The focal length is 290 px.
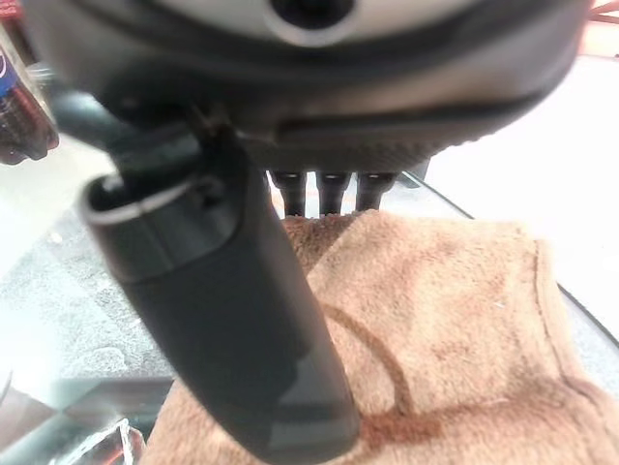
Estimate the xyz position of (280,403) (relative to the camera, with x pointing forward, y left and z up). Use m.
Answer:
(0.078, 0.008, -0.043)

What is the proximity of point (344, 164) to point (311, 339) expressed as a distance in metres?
0.049

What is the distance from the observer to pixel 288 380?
7.7cm

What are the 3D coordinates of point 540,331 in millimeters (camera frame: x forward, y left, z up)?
(141, -111, -43)

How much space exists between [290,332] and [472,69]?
6.5 cm

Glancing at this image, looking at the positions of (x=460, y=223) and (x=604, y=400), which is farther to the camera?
(x=460, y=223)

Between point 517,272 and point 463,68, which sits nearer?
point 463,68

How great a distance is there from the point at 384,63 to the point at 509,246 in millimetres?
157

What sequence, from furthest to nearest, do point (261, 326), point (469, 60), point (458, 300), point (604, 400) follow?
point (458, 300) → point (604, 400) → point (261, 326) → point (469, 60)

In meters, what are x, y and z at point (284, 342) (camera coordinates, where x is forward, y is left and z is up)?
(0.073, 0.006, -0.025)

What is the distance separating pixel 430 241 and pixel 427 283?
0.027 meters

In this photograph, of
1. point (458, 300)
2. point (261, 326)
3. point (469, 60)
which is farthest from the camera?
point (458, 300)

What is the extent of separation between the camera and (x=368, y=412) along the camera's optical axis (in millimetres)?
121

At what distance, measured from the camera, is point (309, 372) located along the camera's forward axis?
0.081 meters

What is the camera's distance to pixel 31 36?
0.045 m

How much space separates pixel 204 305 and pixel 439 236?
0.150 meters

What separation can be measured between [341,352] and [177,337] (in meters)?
0.095

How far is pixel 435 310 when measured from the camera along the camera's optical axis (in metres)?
0.148

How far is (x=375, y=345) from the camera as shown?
139 millimetres

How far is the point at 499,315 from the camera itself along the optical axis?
14.6 centimetres

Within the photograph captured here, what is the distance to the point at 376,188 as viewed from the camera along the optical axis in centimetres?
16.9

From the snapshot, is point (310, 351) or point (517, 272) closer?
point (310, 351)

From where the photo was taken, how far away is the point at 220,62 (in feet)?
0.153
